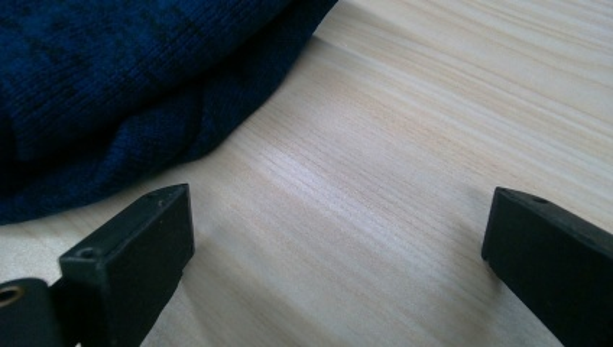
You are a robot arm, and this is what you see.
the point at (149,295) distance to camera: 0.062 meters
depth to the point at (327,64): 0.136 meters
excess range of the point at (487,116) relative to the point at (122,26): 0.027 meters
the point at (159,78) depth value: 0.100 meters
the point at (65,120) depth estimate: 0.093 meters
